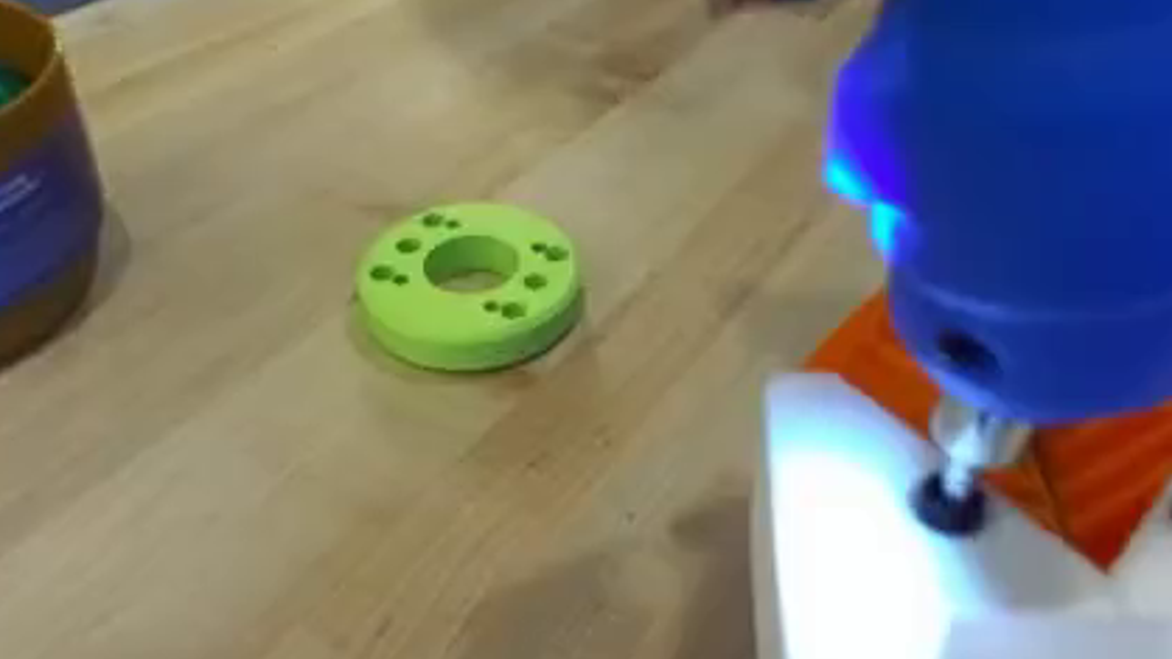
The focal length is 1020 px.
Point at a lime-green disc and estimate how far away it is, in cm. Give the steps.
Location: (466, 279)
Opposite edges: (357, 286), (578, 286)
Apparent span = 578 − 357 = 221 px
True span ≈ 8.6 cm
Distance = focal length × true span / apparent span = 1020 × 8.6 / 221 = 39.7 cm
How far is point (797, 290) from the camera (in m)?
0.45
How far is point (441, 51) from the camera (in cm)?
59.9
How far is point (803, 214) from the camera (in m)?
0.50
